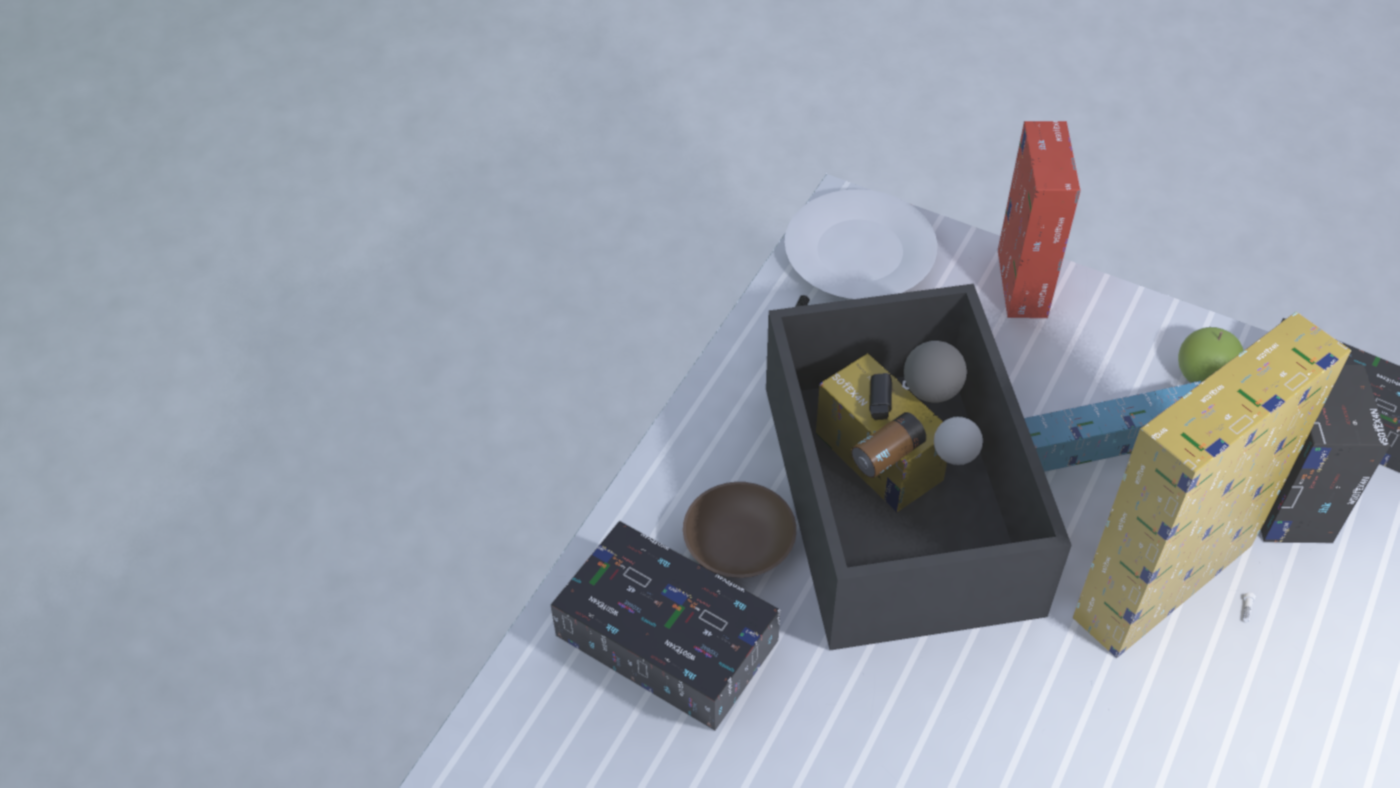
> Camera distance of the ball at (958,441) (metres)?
1.35 m
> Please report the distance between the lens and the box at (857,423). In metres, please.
1.40 m
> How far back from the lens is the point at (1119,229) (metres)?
2.54 m
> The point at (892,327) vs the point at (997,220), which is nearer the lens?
the point at (892,327)
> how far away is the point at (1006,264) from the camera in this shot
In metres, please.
1.59 m
